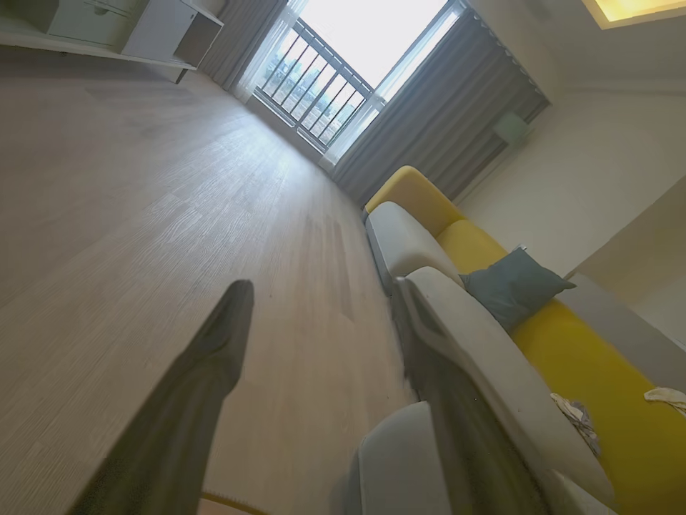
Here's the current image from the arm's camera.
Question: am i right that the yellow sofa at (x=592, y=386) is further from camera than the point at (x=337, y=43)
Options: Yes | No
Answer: No

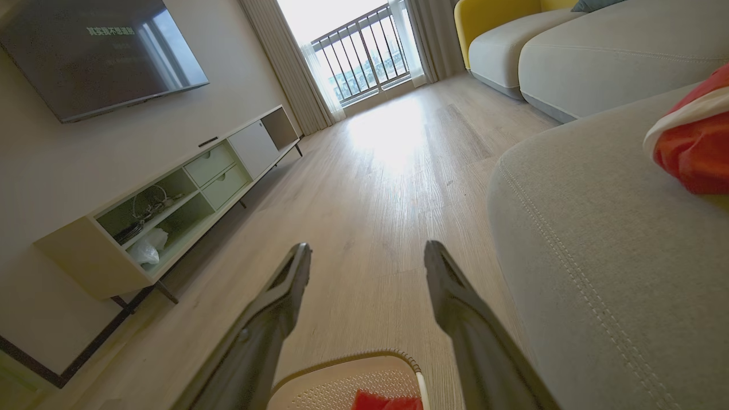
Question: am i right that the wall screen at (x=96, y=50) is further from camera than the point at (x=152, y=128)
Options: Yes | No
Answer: No

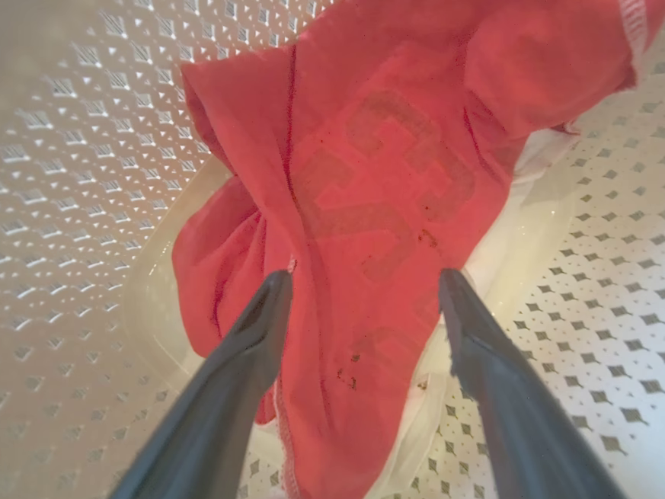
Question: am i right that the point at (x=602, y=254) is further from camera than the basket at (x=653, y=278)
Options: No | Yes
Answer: Yes

